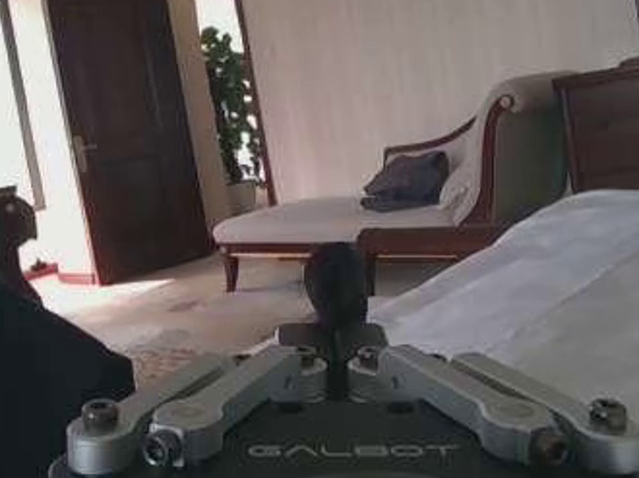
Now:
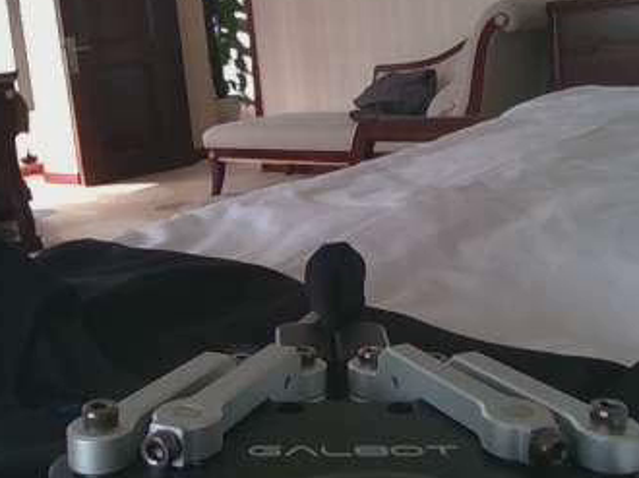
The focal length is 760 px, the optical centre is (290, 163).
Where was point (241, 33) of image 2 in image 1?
[250, 117]
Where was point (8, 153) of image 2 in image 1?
[13, 265]
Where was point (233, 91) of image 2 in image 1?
[247, 176]
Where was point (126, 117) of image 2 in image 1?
[139, 211]
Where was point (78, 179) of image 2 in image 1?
[92, 278]
